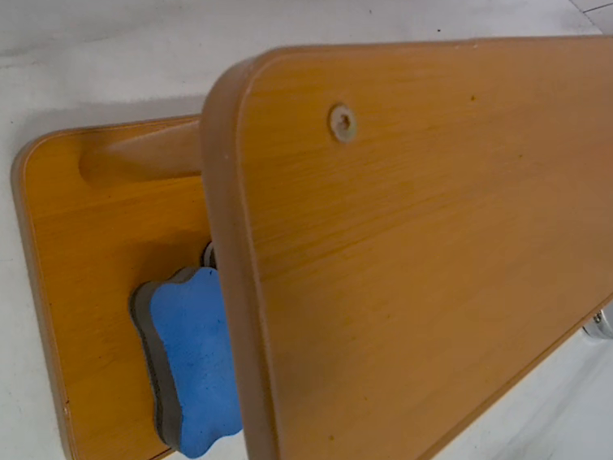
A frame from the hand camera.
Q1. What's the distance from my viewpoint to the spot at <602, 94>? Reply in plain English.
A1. Relative to the camera, the spot at <602, 94> sits at a depth of 22.2 cm.

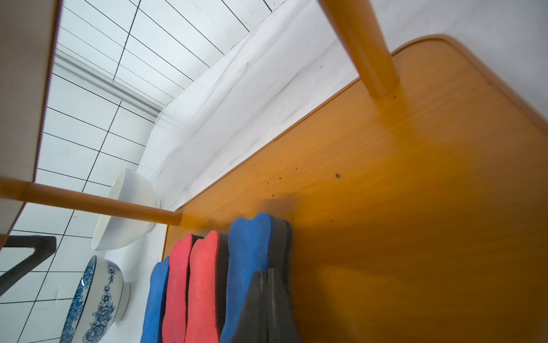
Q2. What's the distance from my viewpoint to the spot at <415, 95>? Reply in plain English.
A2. Relative to the camera, the spot at <415, 95> sits at a depth of 9.5 cm.

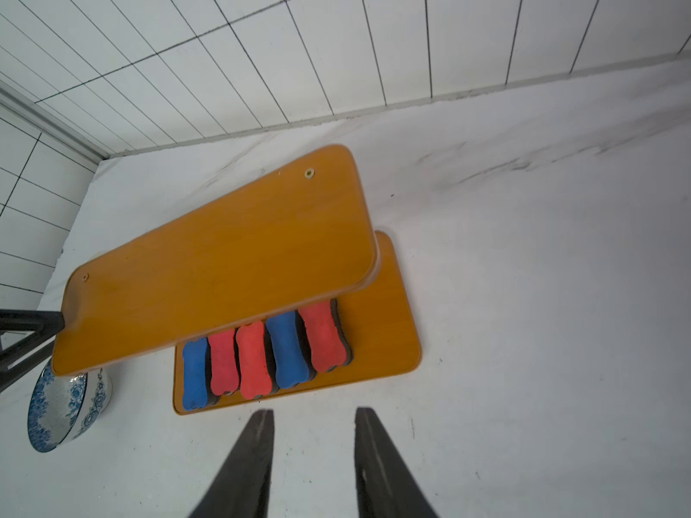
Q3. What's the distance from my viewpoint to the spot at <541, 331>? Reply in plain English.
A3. Relative to the camera, the spot at <541, 331> sits at a depth of 25.4 cm.

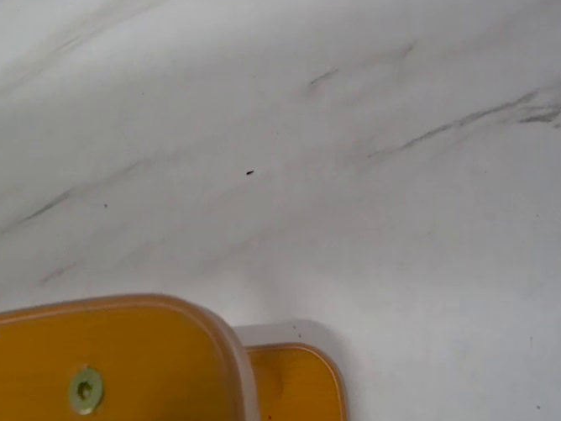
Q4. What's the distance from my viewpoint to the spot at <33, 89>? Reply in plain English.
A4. Relative to the camera, the spot at <33, 89> sits at a depth of 31.7 cm.

